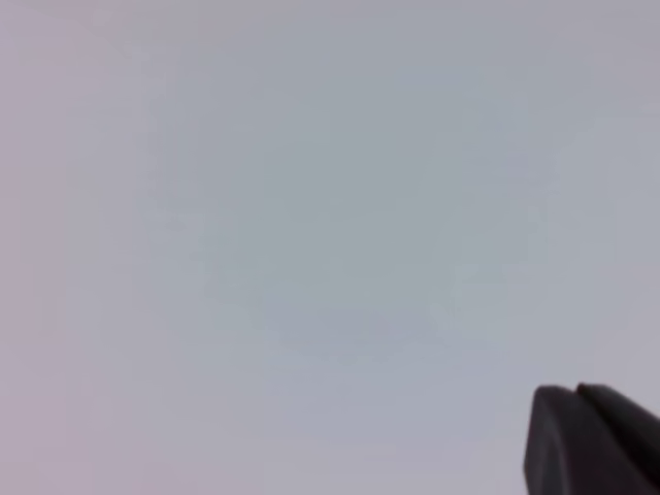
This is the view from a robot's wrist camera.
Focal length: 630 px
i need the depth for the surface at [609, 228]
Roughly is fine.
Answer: around 42 centimeters
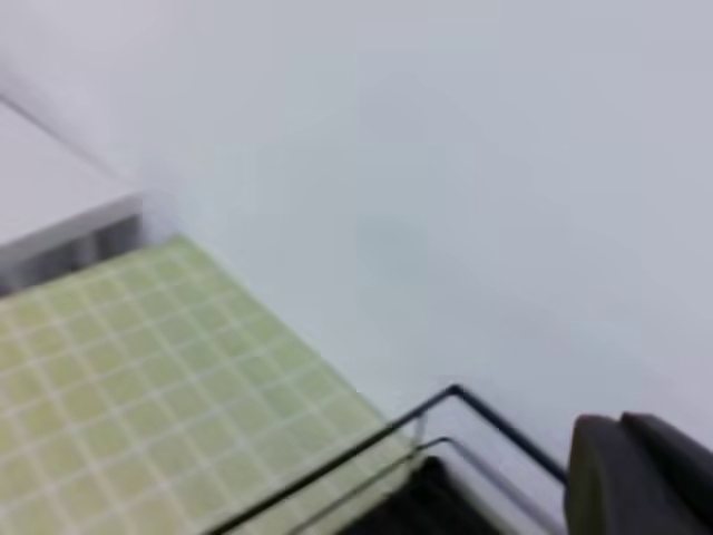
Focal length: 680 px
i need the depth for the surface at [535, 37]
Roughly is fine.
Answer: around 38 centimeters
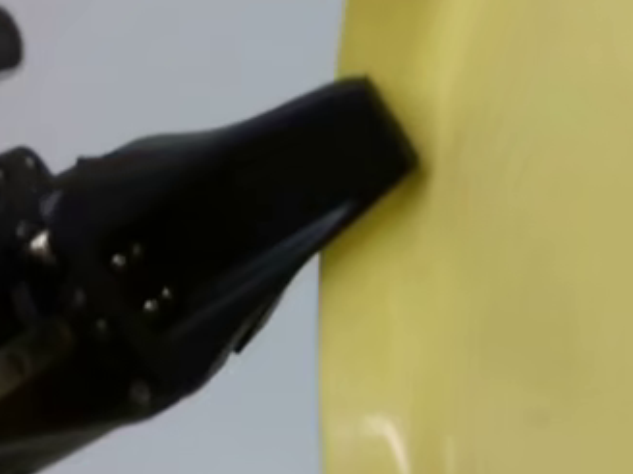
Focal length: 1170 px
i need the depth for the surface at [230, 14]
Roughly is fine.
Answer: around 81 centimeters
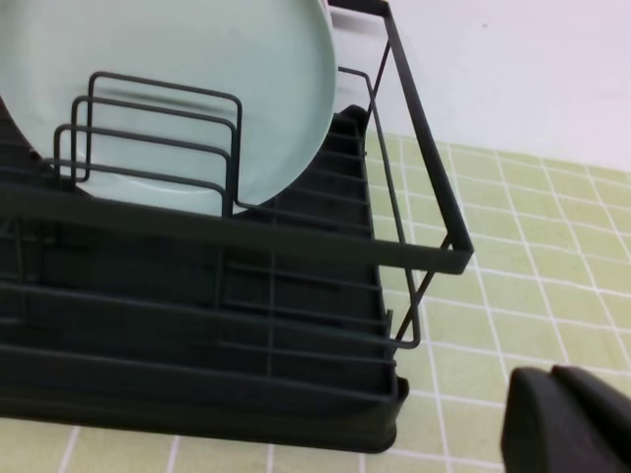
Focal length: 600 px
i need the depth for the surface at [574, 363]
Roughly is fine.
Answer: around 47 centimeters
